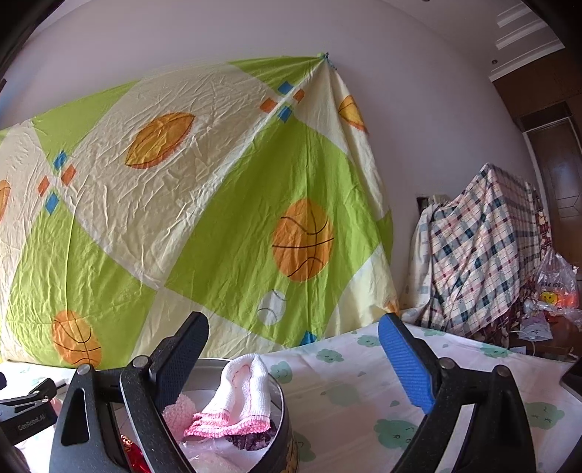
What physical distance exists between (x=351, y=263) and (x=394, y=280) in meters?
0.15

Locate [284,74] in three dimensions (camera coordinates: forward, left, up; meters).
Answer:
(0.483, 0.016, 0.422)

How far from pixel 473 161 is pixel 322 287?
3.044ft

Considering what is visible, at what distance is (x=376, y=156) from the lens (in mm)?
556

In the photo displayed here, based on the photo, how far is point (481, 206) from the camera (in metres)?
0.46

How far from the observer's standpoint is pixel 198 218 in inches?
15.18

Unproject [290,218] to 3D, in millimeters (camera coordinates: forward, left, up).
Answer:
(456, 2, 36)

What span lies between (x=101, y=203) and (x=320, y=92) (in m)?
0.57

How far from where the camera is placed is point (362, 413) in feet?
0.64

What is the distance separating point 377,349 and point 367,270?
171 millimetres

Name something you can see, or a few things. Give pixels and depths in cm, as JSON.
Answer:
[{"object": "cloud-print tablecloth", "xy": [364, 395], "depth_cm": 23.1}, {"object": "tin", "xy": [286, 425], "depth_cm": 13.8}, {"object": "towel", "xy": [242, 399], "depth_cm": 17.7}]

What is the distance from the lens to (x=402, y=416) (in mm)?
170

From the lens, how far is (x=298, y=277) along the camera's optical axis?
1.477 feet

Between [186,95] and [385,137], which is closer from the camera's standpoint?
[186,95]

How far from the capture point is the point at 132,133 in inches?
13.84

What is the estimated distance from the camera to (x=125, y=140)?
0.35 m

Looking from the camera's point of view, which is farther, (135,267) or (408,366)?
(135,267)

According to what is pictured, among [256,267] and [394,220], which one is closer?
[256,267]
